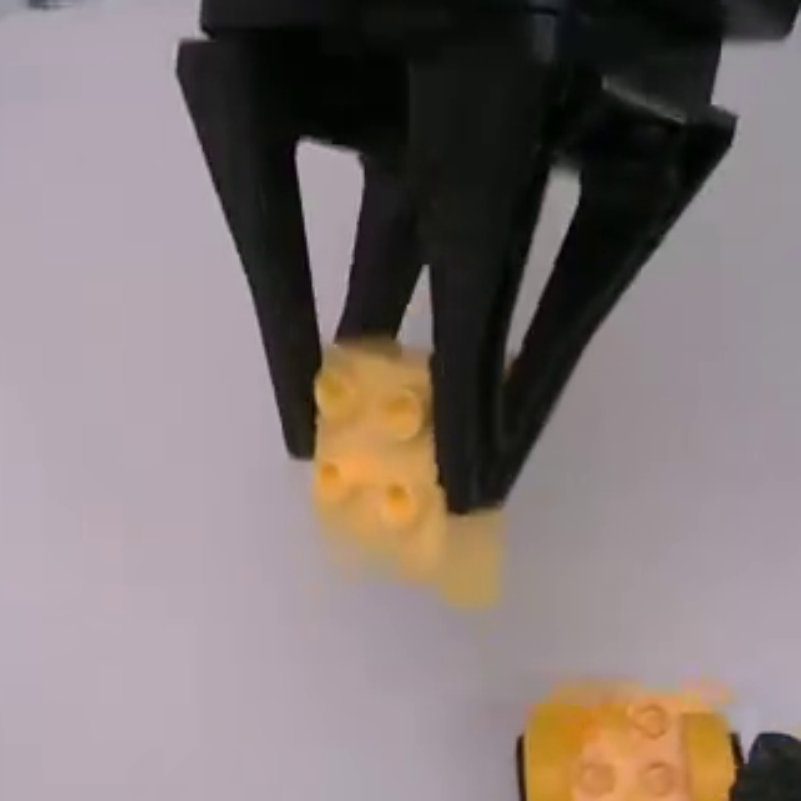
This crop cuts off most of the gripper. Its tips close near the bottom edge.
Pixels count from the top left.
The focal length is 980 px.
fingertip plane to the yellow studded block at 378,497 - 79 mm.
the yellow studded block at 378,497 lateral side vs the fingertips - Right.
